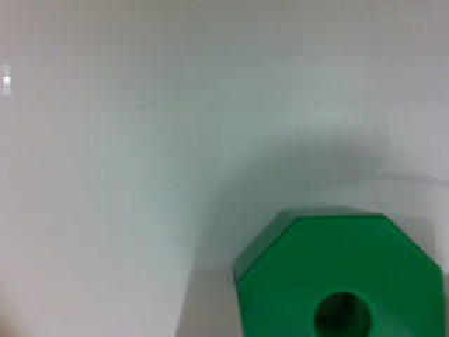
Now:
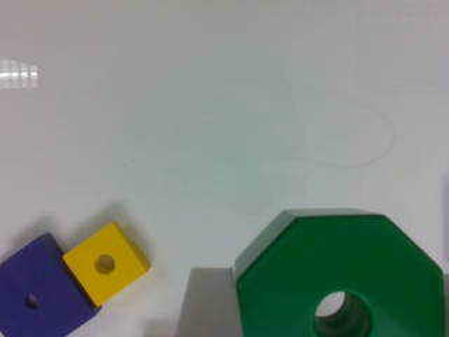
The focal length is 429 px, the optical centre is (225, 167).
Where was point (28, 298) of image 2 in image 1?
out of view
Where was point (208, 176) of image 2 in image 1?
[183, 198]
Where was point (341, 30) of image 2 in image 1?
out of view
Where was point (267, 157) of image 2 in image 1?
[325, 154]
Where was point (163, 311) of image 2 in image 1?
out of view
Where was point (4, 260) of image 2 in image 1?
out of view
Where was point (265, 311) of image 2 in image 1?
moved
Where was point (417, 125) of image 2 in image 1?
out of view
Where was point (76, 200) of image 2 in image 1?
out of view
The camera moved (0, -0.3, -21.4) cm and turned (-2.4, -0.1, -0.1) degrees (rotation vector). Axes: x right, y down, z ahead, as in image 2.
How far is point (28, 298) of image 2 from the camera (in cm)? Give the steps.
In image 1: out of view, so can't triangulate
Depth by eye ~ 36.2 cm
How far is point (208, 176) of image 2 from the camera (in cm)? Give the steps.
In image 1: (183, 198)
Lens distortion: small
Without the rotation = (183, 198) rotated by (2.4, 0.1, 0.1) degrees = (184, 180)
Shift in x = 184 - 208 = -24 px
Pixels from centre = 184 - 225 = -41 px
Depth = (focal length * move right - pixels from centre * move ahead) / shift = (429 * 0 - (-41) * (-21.4)) / (-24) = (0 - 877.4) / (-24) = -877.4 / (-24) = 36.6 cm
